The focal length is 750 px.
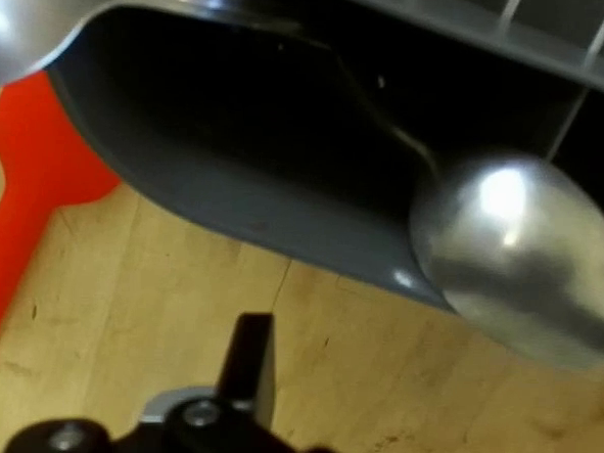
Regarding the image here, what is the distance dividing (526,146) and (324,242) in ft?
0.15

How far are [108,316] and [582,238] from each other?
0.838 ft

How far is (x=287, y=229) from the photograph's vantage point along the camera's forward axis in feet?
0.51

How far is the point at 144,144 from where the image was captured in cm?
15.3

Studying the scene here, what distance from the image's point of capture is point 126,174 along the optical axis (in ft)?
0.48

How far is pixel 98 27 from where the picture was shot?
0.498ft

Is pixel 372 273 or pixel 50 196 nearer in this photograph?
pixel 372 273

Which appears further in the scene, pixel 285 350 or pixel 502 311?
pixel 285 350

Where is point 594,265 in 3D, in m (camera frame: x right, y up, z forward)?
(0.056, -0.008, 0.141)

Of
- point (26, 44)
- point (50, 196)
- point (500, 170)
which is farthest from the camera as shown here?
point (50, 196)

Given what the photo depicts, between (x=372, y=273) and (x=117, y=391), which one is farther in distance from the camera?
(x=117, y=391)

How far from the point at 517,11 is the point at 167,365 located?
226 mm

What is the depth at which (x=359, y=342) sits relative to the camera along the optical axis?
1.148 feet

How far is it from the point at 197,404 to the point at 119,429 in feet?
0.94

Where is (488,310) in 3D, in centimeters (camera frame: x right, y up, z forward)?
(3.7, -1.7, 14.8)

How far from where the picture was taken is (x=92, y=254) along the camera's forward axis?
0.34 meters

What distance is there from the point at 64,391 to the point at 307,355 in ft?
0.40

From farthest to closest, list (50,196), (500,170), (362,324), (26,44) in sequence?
1. (362,324)
2. (50,196)
3. (500,170)
4. (26,44)

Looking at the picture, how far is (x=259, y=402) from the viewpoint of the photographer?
0.414 ft

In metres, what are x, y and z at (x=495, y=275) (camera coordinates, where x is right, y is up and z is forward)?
(0.037, -0.010, 0.144)

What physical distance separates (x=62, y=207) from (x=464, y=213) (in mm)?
223

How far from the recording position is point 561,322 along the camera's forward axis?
0.14 meters

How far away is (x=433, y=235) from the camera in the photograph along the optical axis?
0.15 meters
